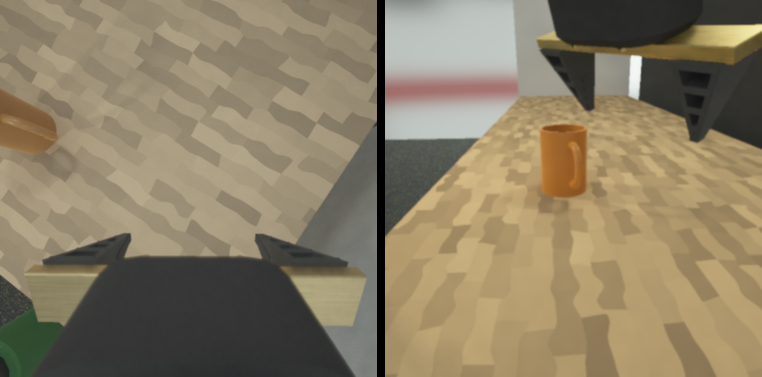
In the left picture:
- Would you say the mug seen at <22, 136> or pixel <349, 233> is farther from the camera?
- Pixel <349, 233>.
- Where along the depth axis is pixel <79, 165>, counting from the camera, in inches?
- About 11.3 inches.
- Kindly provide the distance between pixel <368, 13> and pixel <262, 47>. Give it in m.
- About 0.139 meters.
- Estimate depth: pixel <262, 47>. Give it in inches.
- About 10.7 inches.
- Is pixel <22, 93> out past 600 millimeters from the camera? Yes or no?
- No.
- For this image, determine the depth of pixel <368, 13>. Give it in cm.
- About 25.9 centimeters.
